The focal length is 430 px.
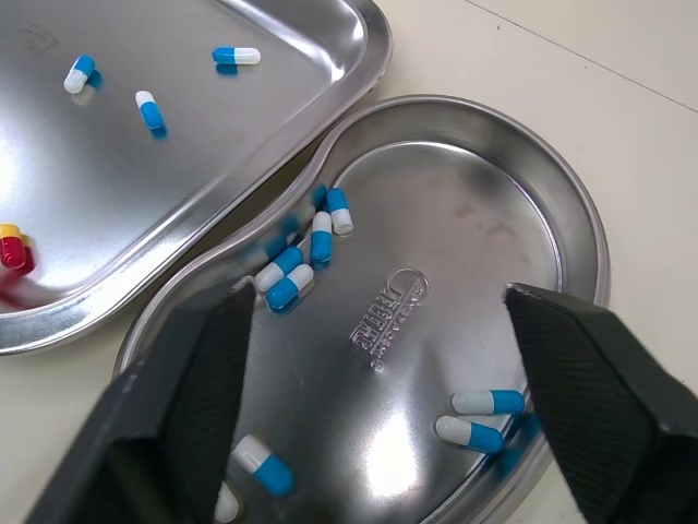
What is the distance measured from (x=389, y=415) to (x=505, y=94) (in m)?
0.167

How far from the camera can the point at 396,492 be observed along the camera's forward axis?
0.129m

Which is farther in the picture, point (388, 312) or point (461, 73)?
point (461, 73)

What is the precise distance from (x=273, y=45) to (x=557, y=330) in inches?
7.88

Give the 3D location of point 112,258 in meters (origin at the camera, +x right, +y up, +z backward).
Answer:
(-0.089, 0.003, -0.158)

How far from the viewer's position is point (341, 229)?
0.165 metres

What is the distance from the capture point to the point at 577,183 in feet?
0.522

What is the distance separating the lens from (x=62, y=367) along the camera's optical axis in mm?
143

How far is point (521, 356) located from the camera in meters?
0.098

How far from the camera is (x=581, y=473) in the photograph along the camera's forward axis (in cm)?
7.3

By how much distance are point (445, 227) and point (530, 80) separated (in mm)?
108

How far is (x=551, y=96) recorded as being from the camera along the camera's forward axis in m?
0.214

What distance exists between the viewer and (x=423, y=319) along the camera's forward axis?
0.155 metres

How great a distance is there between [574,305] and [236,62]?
19.1cm

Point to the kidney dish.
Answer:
(481, 272)

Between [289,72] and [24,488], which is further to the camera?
[289,72]

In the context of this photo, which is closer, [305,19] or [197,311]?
[197,311]

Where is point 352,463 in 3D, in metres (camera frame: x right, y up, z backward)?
(0.001, -0.061, -0.132)
